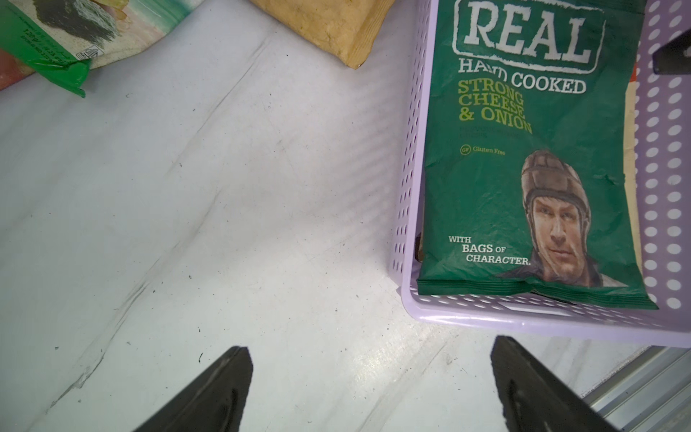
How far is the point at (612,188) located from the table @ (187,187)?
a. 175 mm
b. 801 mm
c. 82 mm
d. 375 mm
d
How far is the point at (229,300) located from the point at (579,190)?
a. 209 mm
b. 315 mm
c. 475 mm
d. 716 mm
b
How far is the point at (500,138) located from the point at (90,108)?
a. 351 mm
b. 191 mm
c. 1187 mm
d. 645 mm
a
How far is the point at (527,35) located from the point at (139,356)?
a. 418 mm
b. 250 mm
a
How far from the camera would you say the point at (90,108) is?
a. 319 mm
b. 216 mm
b
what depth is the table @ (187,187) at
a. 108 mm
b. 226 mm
b
